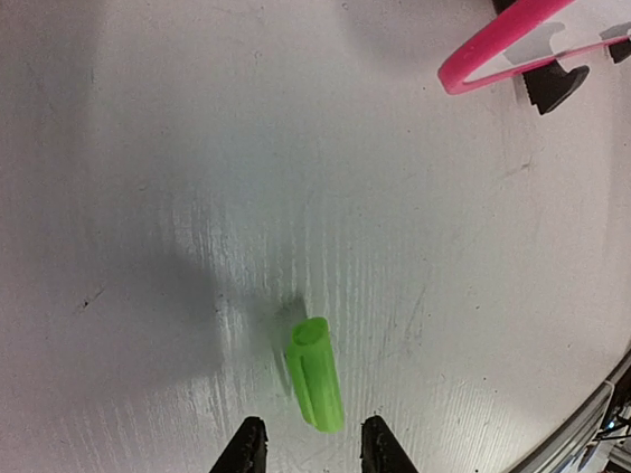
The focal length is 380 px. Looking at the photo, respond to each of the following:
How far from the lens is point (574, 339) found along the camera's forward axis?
0.825 ft

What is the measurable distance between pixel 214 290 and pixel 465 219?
10.5 cm

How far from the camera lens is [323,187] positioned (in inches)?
4.57

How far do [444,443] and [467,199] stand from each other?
0.134 meters

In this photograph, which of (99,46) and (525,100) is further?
(525,100)

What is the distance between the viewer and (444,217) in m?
0.145

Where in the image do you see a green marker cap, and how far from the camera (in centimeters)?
(316, 375), 11.1 centimeters

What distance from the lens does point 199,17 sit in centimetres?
8.8

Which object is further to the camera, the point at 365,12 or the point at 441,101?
the point at 441,101

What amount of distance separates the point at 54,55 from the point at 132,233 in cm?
5.1

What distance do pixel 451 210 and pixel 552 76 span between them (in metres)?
0.079

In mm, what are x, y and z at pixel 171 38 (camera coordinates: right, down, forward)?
(-38, -52, 86)

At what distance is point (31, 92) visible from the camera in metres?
0.072

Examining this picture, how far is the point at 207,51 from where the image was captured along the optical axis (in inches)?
3.60

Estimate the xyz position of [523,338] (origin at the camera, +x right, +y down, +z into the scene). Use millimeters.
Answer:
(124, 61, 199)

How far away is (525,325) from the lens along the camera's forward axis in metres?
0.197

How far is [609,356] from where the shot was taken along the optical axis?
0.339 meters

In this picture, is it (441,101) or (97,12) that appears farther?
(441,101)
